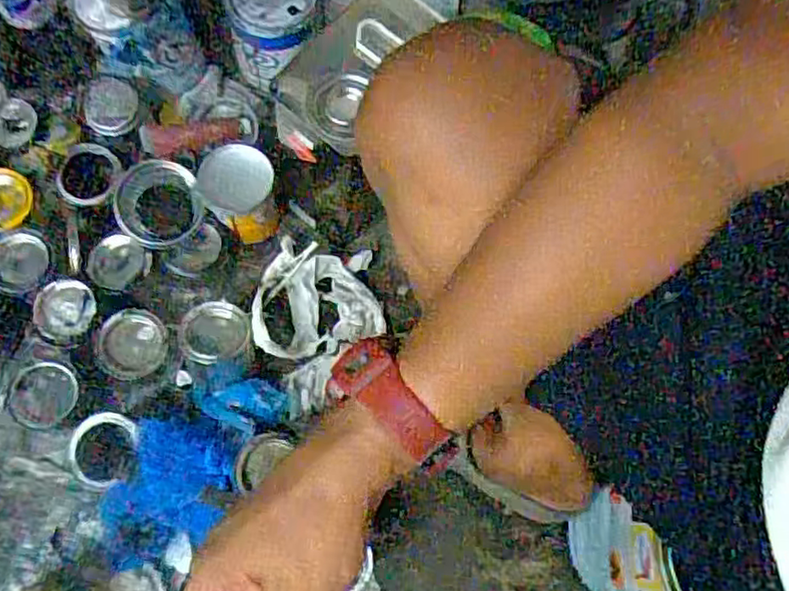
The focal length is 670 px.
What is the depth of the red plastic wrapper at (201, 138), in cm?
75.5
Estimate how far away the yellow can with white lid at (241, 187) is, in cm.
74.3
